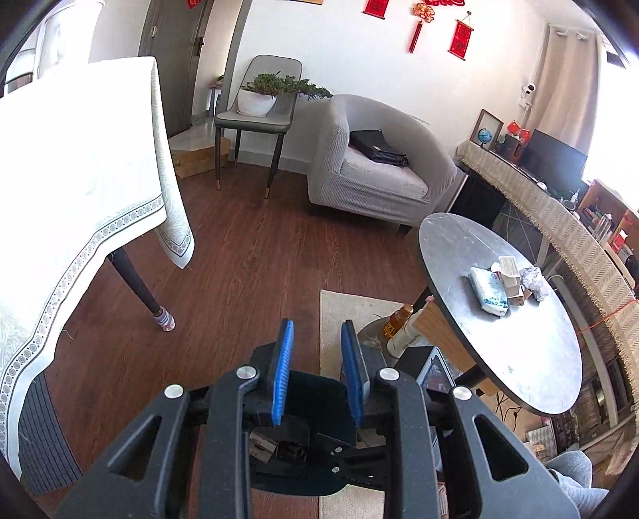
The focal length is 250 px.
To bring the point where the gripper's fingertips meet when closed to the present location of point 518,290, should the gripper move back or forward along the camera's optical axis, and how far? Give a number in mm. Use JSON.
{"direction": "forward", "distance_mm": 148}

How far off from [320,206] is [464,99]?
1.368m

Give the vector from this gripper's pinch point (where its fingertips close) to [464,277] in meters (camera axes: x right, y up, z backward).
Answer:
(0.223, 0.015, -0.192)

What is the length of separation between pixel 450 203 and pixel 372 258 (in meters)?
0.897

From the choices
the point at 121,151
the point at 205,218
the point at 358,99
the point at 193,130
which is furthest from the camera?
the point at 193,130

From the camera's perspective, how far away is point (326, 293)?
94.6 centimetres

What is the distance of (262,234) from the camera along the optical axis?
111.2 cm

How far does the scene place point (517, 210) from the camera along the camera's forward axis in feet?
4.489

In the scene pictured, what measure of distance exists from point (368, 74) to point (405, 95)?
0.948 ft

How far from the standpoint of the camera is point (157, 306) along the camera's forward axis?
0.582m

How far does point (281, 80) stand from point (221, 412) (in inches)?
56.02

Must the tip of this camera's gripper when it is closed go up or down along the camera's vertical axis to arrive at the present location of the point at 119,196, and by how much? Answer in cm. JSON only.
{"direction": "up", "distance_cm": 13.3}

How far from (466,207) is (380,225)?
2.471ft

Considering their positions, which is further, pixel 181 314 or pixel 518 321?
pixel 181 314

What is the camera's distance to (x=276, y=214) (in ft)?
4.145

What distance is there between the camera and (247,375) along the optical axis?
0.249 ft

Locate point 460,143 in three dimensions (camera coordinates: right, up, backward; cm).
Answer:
(109.9, 92.7, -148.5)

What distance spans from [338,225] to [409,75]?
1175mm

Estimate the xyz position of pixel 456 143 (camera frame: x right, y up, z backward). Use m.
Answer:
(1.064, 0.924, -1.486)

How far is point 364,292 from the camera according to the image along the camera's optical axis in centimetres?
100.0

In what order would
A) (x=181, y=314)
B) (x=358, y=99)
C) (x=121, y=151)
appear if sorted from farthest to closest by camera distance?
(x=358, y=99), (x=181, y=314), (x=121, y=151)

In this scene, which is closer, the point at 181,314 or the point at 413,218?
the point at 181,314

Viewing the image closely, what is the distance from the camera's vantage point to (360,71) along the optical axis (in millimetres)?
1208

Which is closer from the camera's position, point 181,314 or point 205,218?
point 181,314

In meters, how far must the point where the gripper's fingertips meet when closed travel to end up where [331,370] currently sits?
0.654

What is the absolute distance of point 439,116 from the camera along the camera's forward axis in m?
1.369

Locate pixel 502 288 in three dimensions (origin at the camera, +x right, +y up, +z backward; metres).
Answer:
(0.282, -0.037, -0.294)
